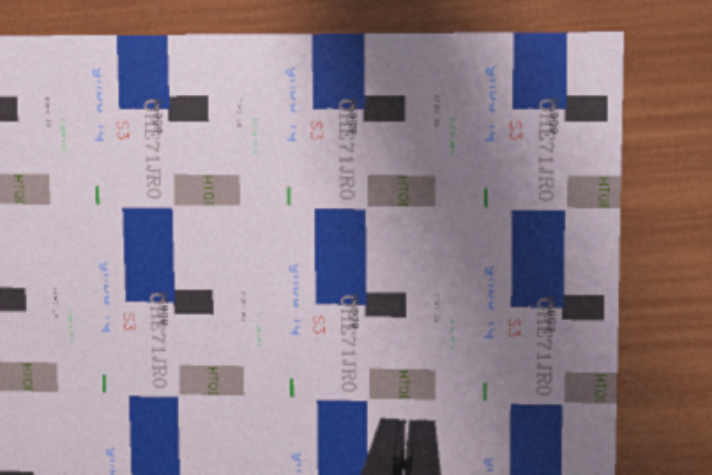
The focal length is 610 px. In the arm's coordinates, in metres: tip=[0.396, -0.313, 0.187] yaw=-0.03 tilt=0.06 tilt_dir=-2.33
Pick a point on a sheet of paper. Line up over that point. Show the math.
Sheet of paper: pixel (278, 249)
Going straight down, the gripper lands at: (428, 320)
Error right in the picture ≈ -0.067 m
Error up in the picture ≈ 0.028 m
Picture right, in the arm's axes = (cos(yaw), sin(yaw)) = (cos(-0.03), sin(-0.03)) = (1.000, -0.030)
Picture up, in the arm's axes = (-sin(yaw), cos(yaw)) = (0.030, 1.000)
Move = error right · picture right + error up · picture up = -0.067 · (1.000, -0.030) + 0.028 · (0.030, 1.000) = (-0.066, 0.030) m
Goal = tip + move = (0.396, -0.313) + (-0.066, 0.030) = (0.330, -0.283) m
Distance to move = √((-0.066)² + 0.030²) = 0.072 m
Lined up already (within 0.02 m)? 0.072 ≥ 0.02, so no
